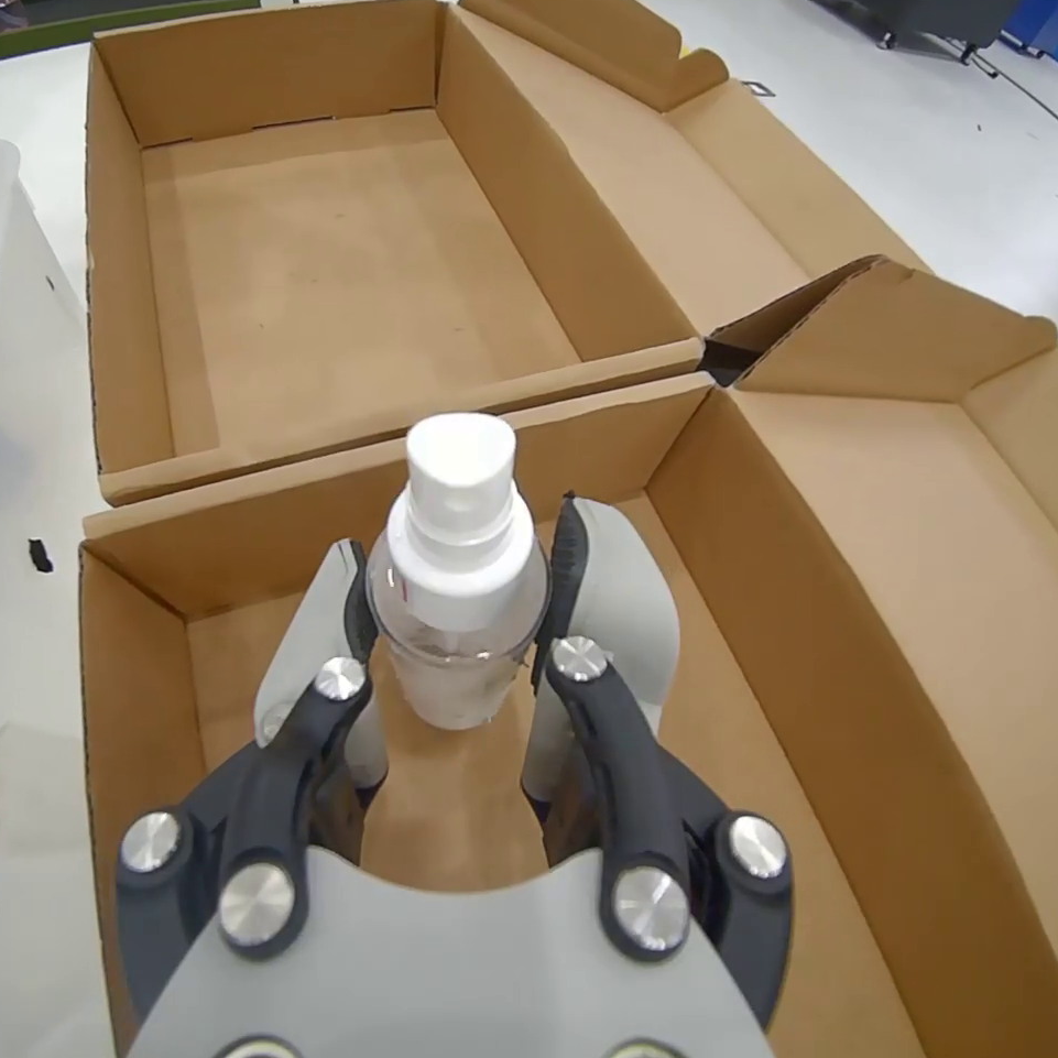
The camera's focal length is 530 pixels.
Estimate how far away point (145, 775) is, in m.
0.143
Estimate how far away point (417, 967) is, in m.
0.052
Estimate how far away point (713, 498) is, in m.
0.200
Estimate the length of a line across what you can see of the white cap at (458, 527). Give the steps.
Actual size ≈ 3.9 cm
Edges: (436, 416), (479, 628)
Size in the image = √((479 - 436)² + (628 - 416)²) = 216 px
